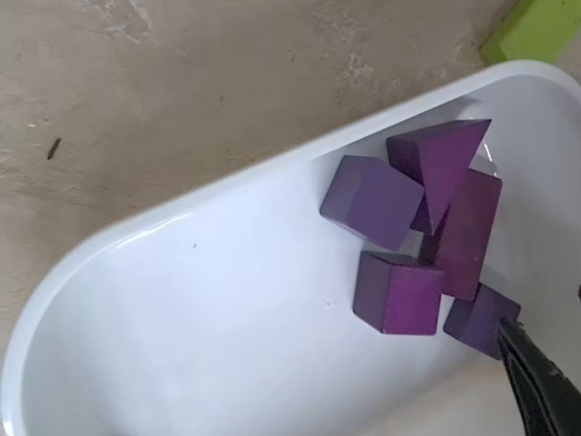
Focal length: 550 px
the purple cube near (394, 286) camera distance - 236 millimeters
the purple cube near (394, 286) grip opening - 38 millimeters
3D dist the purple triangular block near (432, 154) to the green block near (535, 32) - 90 millimeters
